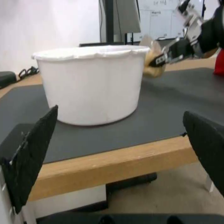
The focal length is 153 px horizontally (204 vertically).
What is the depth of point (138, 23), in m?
1.737
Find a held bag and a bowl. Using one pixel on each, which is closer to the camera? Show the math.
Held bag: at (154, 71), depth ≈ 43.5 cm
Bowl: at (91, 85), depth ≈ 23.9 cm
Comparison: 23.9 < 43.5
Closer to the camera: bowl
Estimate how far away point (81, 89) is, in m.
0.241
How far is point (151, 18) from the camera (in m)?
2.745
